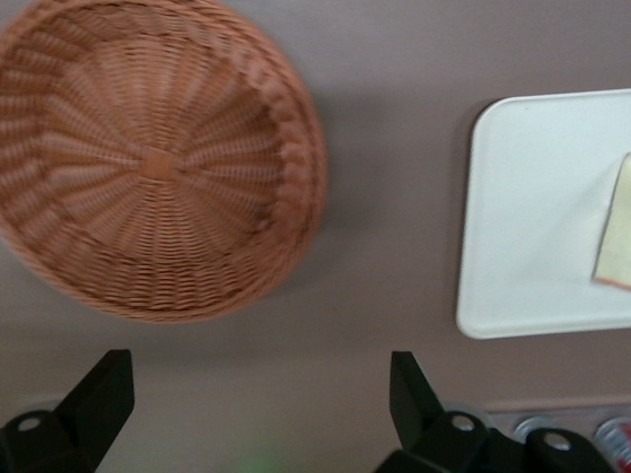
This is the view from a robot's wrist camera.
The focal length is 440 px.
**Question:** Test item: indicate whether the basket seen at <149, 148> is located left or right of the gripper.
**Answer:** Left.

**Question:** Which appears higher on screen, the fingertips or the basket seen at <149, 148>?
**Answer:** The basket seen at <149, 148>.

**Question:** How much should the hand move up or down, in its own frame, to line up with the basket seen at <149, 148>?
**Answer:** Up 0.075m.

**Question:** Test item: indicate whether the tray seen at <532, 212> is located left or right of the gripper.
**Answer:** Right.

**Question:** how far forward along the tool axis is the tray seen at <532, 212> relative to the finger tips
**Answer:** 0.282m.

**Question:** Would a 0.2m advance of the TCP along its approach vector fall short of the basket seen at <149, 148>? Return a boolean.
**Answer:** True

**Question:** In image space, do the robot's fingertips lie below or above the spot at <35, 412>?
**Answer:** Above.

